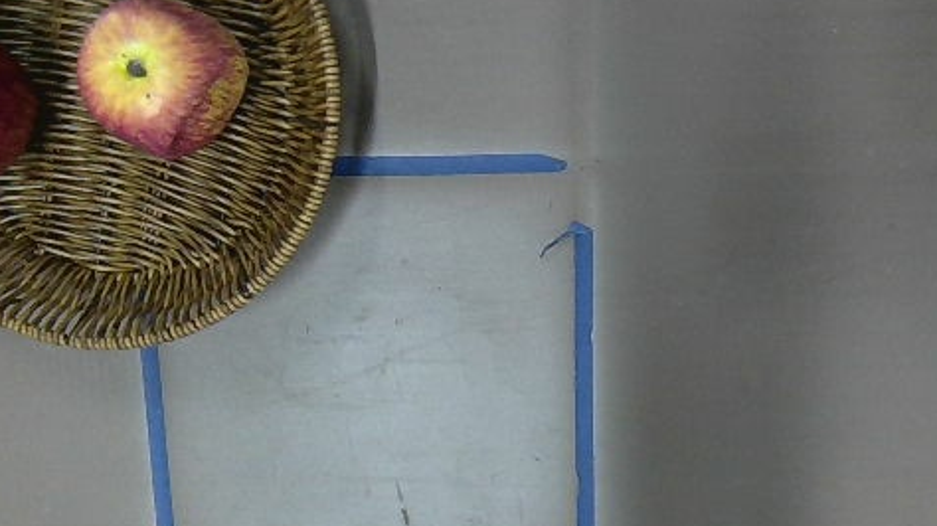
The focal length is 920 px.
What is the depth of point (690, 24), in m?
0.46
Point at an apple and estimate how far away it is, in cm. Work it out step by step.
Pixel: (163, 72)
Opposite edges: (125, 141), (192, 8)
Size in the image = √((192 - 125)² + (141 - 8)²) = 149 px
True size ≈ 6.7 cm
Distance from the camera = focal length · true size / size in the image = 920 · 6.7 / 149 = 41.4 cm
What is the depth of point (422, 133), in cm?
47.4
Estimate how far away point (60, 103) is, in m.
0.47
